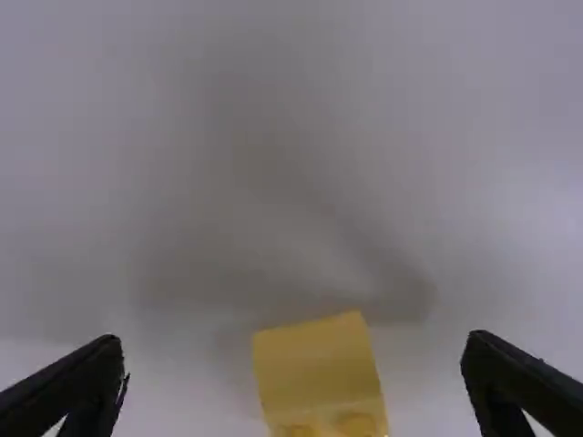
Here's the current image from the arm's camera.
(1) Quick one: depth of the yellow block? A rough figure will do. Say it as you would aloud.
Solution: Ten centimetres
